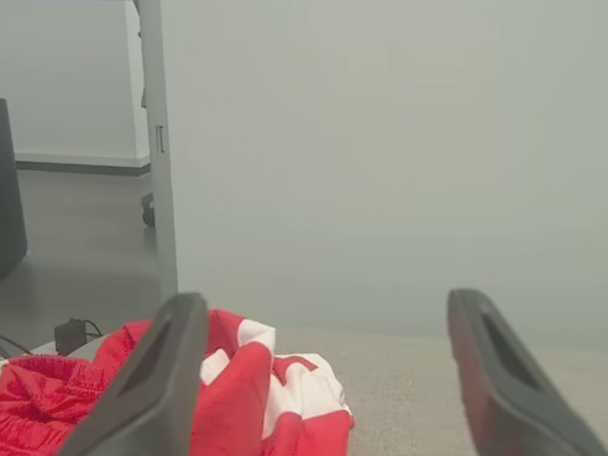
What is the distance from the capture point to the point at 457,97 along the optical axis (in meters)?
0.726

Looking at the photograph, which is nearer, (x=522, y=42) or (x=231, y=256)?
(x=522, y=42)

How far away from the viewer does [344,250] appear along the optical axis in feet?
2.649

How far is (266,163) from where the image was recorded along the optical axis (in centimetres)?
79.7

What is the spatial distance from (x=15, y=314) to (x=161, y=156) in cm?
91.6

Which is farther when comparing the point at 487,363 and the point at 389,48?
the point at 389,48

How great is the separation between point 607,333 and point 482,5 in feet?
1.444

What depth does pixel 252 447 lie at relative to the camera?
266 mm

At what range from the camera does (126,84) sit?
2766 millimetres

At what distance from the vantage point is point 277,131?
782 millimetres

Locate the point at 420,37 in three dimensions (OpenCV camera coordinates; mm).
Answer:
(136, -221, 716)

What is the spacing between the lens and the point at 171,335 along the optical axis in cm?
9.1

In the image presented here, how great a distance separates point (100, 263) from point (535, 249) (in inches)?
55.69

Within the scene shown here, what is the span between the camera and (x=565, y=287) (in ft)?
2.499

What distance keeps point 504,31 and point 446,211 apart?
0.222 meters

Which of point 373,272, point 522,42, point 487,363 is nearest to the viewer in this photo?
point 487,363

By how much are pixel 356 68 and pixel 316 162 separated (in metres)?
0.125

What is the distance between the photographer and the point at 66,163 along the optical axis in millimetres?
2957

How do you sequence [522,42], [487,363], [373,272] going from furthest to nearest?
[373,272], [522,42], [487,363]

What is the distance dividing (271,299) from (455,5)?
1.453ft

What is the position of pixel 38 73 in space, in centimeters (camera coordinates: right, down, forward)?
(-120.1, -69.8, 285.2)

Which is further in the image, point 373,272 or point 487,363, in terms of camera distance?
point 373,272

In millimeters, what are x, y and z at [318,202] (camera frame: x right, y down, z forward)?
(18, -33, 797)
